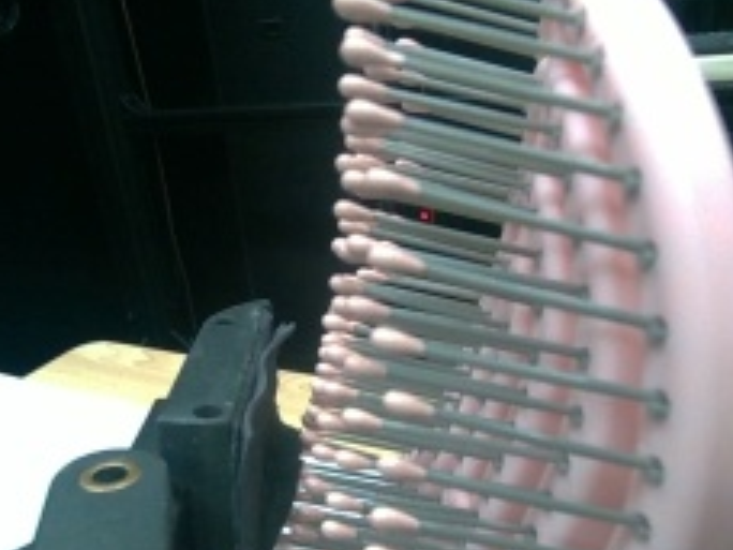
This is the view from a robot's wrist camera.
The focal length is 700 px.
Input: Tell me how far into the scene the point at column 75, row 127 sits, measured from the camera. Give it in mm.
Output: 1317
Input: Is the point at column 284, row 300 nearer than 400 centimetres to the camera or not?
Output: yes
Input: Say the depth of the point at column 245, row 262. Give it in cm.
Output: 158.8
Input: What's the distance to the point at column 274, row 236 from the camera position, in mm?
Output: 1549
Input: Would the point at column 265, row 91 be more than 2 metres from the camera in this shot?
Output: no
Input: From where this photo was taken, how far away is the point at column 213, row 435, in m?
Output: 0.077
